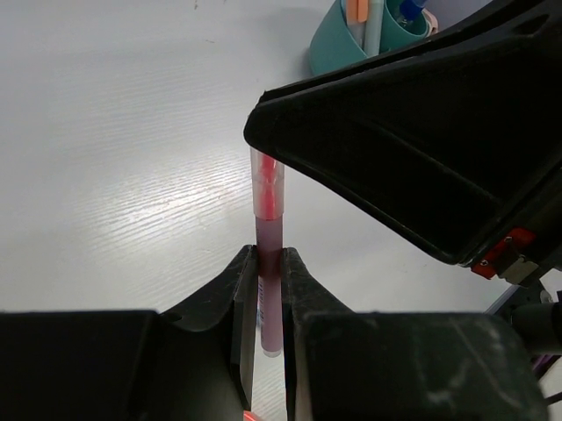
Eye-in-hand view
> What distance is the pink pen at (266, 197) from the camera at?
Approx. 0.130 m
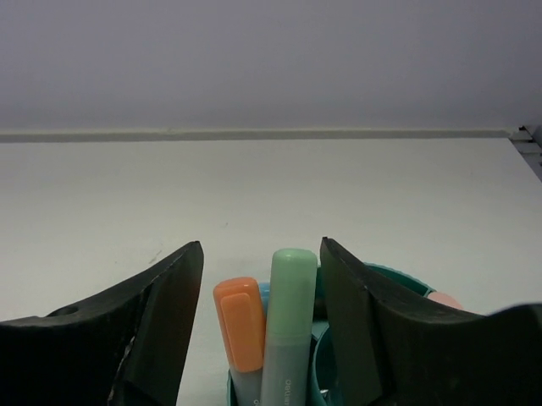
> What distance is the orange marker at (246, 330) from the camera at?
Approx. 0.166 m
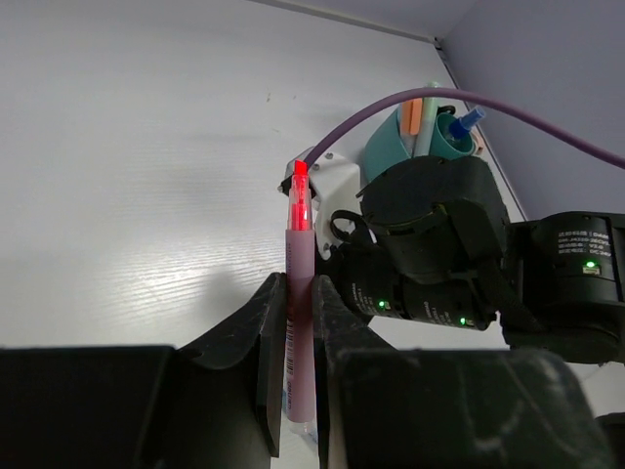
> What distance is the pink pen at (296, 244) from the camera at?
Approx. 0.142 m
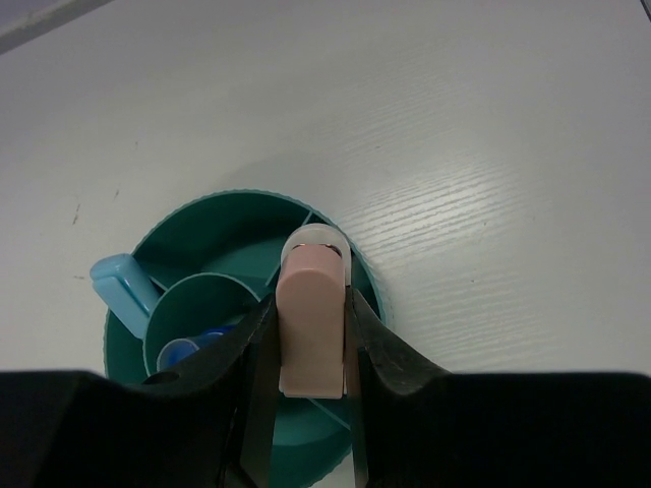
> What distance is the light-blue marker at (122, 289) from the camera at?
Approx. 0.192 m
